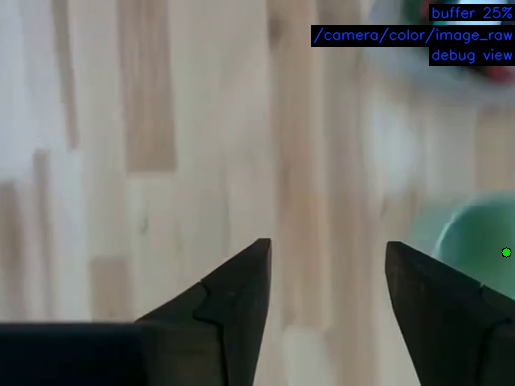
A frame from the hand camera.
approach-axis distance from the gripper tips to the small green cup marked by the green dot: 10 centimeters
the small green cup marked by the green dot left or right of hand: right
